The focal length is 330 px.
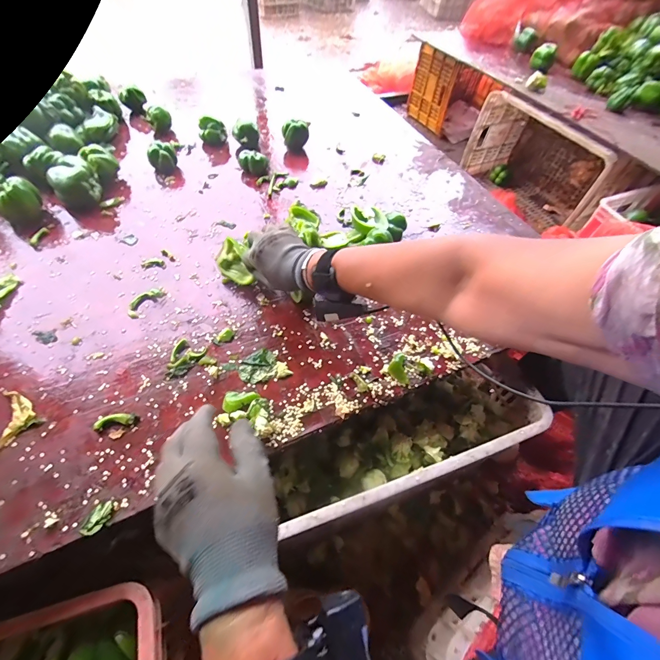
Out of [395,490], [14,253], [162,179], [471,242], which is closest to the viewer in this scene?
[471,242]

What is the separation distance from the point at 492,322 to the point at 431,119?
175.9 cm

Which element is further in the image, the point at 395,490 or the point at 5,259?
the point at 5,259

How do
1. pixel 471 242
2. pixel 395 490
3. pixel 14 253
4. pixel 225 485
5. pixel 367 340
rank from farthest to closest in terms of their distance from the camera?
pixel 14 253 → pixel 367 340 → pixel 395 490 → pixel 471 242 → pixel 225 485

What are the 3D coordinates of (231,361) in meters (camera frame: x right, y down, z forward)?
(-0.144, 0.046, 0.481)

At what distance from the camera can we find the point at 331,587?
0.550 metres

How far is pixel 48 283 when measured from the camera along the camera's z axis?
540mm

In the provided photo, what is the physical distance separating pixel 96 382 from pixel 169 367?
97 mm

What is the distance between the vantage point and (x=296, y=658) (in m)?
0.201

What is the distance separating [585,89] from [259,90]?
1.187 metres

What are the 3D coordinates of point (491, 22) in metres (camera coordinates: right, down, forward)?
(0.762, -1.449, 1.541)

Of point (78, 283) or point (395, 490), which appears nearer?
point (395, 490)

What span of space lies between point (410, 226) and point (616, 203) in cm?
74.2

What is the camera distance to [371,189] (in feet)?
2.432

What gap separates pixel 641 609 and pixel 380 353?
1.176 ft

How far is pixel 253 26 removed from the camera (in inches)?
47.66

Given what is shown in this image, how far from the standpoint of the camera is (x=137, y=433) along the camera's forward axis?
418 mm

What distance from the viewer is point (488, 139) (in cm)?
133.7

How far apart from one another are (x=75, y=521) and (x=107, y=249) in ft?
1.437

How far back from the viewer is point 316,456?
1.674ft

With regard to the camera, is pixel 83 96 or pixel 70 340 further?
pixel 83 96

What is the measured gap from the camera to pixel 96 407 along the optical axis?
0.431 meters

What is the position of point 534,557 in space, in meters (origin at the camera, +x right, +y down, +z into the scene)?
(0.172, 0.192, 0.275)
